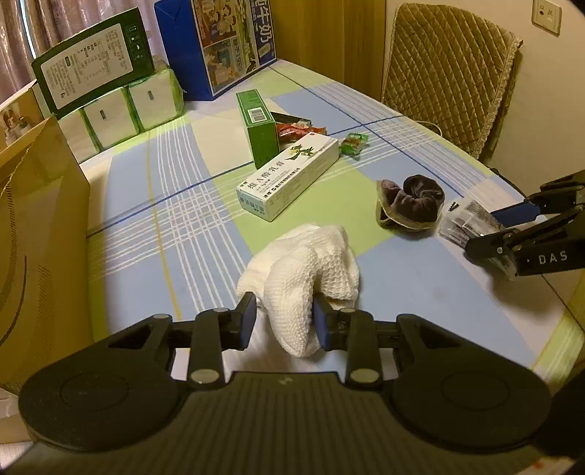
Is the cardboard box at pixel (275, 185) less wide than 60 millimeters?
Yes.
What is the camera-frame offset (left/right, up/down, forward/back) of the green box at pixel (259, 121) relative to the cardboard box at pixel (275, 185)? I need it in mm.
Left 18 millimeters, then up 75 millimeters, then forward 25 millimeters.
